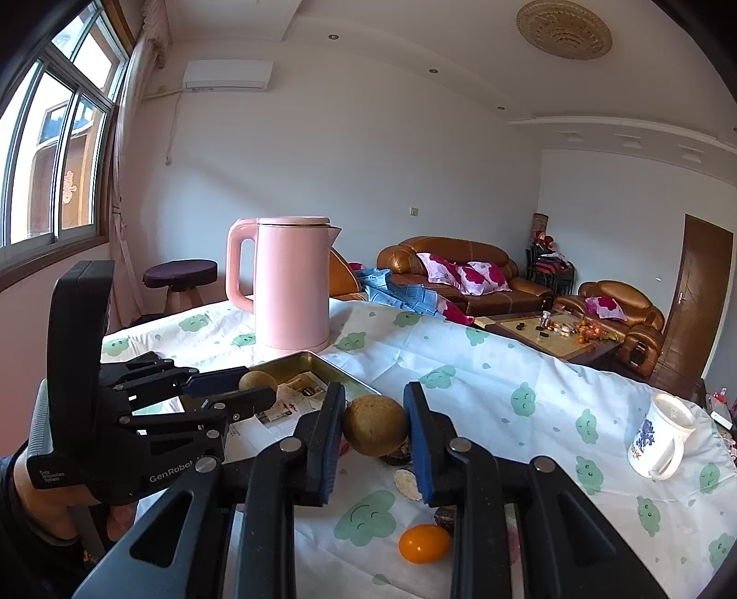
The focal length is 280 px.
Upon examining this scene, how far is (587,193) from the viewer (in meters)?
3.041

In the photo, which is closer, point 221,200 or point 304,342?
point 304,342

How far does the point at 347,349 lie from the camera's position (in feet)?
1.660

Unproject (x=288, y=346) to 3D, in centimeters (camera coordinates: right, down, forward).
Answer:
(-14.1, 4.9, 46.1)

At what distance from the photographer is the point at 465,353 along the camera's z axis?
462 millimetres

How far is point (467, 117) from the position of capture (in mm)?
2786

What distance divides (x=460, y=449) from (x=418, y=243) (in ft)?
9.542

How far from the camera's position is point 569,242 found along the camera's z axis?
3.489 meters

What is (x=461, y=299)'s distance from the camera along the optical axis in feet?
7.734

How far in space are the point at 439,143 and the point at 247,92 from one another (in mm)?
2156

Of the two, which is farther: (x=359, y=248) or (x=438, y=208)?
(x=438, y=208)

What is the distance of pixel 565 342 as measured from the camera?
1.529 m

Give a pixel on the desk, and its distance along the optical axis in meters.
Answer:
[461,355], 0.463 meters

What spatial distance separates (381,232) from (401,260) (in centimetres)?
43.9

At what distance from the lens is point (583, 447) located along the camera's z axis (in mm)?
281

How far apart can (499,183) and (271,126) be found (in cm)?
301.0

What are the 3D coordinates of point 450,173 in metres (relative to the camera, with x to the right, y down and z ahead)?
(0.930, -1.702, 2.961)

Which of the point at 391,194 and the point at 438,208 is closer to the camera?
the point at 391,194
